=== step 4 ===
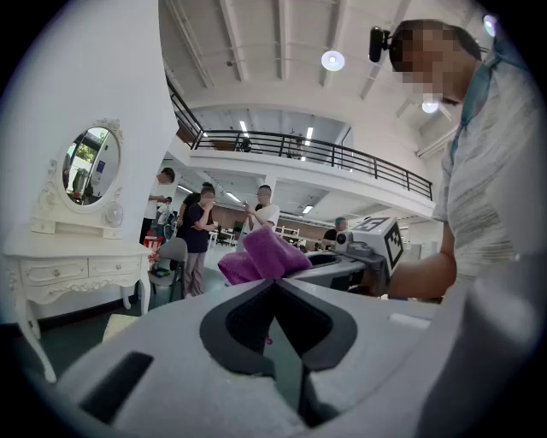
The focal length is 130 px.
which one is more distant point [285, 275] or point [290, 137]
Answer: point [290, 137]
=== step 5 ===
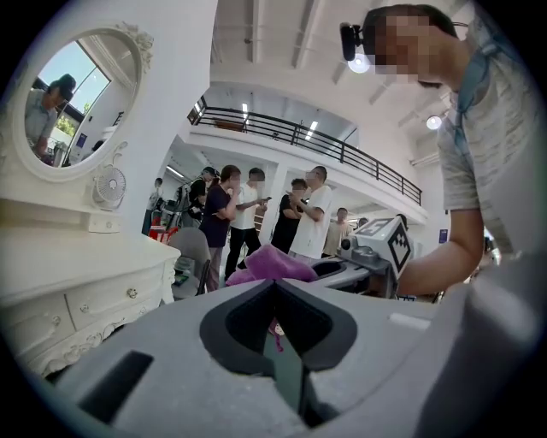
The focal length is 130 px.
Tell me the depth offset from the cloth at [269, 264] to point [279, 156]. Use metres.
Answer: around 2.50 m
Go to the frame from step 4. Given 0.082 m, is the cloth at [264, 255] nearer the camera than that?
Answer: no
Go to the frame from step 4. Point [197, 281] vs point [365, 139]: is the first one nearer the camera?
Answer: yes
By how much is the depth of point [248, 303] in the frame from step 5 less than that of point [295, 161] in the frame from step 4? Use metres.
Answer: 2.73 m
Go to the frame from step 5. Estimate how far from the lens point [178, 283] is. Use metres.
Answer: around 0.69 m
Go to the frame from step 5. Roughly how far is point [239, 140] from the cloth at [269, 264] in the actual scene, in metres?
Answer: around 3.04 m
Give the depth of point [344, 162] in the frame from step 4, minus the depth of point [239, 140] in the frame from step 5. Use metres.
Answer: 0.49 m
